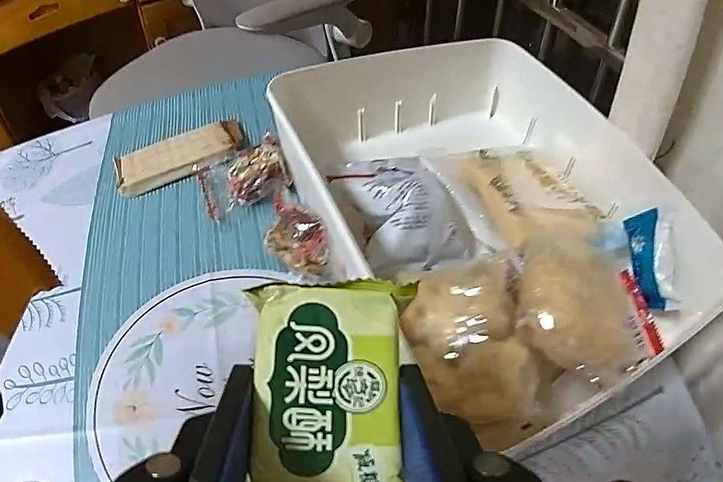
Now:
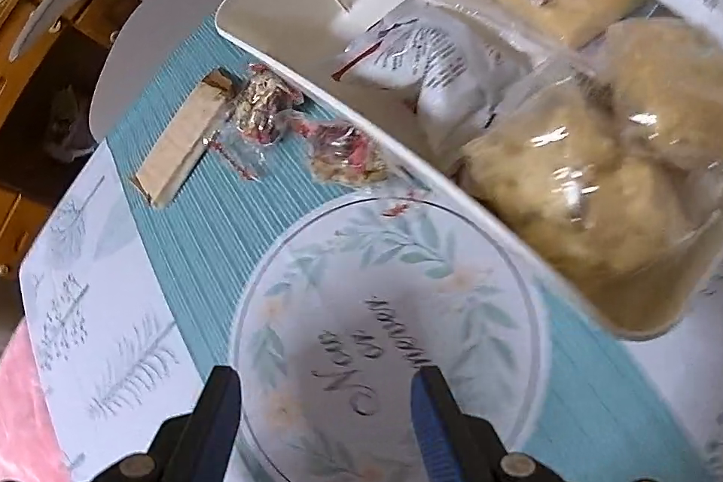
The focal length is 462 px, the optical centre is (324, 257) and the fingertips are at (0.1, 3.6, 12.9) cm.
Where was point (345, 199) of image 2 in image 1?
[277, 275]
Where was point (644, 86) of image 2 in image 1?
[549, 291]
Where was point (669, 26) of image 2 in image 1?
[595, 264]
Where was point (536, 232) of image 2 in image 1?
[420, 354]
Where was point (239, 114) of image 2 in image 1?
[235, 164]
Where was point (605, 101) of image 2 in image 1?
[515, 289]
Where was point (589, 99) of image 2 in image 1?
[507, 285]
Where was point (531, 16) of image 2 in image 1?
[499, 215]
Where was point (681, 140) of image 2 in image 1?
[561, 341]
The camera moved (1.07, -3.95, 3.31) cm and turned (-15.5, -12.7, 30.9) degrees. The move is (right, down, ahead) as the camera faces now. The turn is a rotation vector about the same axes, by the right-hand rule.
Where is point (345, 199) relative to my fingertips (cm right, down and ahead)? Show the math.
In image 1: (277, 275)
Lens distortion: small
Corrected for the turn = (277, 275) rotated by (15.5, 12.7, -30.9) degrees = (358, 148)
Parallax in y = 148 - 199 = -51 px
Pixels from centre = 148 - 257 = -109 px
Depth = (focal length * move down - pixels from centre * move ahead) / parallax = (462 * (-3.95) - (-109) * 3.31) / (-51) = (-1824.9 - (-360.79)) / (-51) = -1464.11 / (-51) = 28.7 cm
Right of the camera = (x - centre x) * depth / focal length = (345 - 324) * 28.7 / 462 = 1.3 cm
Down from the camera = (y - centre y) * depth / focal length = (199 - 257) * 28.7 / 462 = -3.6 cm
From the fingertips = (right, down, depth) - fingertips = (1.3, -3.6, 28.7) - (0.1, 3.6, 12.9) = (1.2, -7.2, 15.8) cm
Would closing now pinch that exact spot? no
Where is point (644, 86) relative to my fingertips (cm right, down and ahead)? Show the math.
In image 1: (549, 291)
Lens distortion: too large to triangulate
Depth ≈ 13.3 cm
Right of the camera ≈ 11.9 cm
Down from the camera ≈ -6.4 cm
From the fingertips = (right, down, depth) - fingertips = (11.9, -6.4, 13.3) - (0.1, 3.6, 12.9) = (11.8, -10.0, 0.4) cm
Would closing now pinch that exact spot? no
